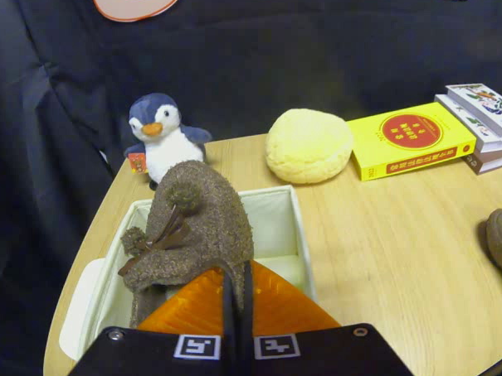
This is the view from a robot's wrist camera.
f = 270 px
Set the gripper width for the yellow fluffy cushion: how wide is it? Use a full sentence.
=> Side to side, the width of the yellow fluffy cushion is about 16.0 cm.
how far away is the yellow fluffy cushion from the camera in this shot
Use a full sentence.
=> Along the camera's viewing axis, the yellow fluffy cushion is 45.9 cm out.
How long would a straight line from the yellow book located at x=410, y=138 to the plush penguin located at x=174, y=140 be? Use a full sentence.
=> The direct distance between the yellow book located at x=410, y=138 and the plush penguin located at x=174, y=140 works out to 47.6 cm.
